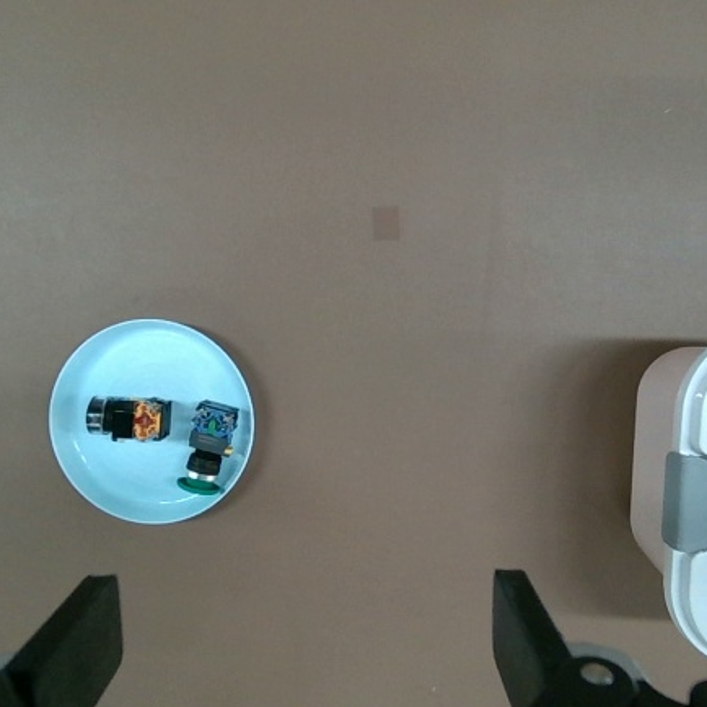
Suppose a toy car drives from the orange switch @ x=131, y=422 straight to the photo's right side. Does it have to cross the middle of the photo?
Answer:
yes
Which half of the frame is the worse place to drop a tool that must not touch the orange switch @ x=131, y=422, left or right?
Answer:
left
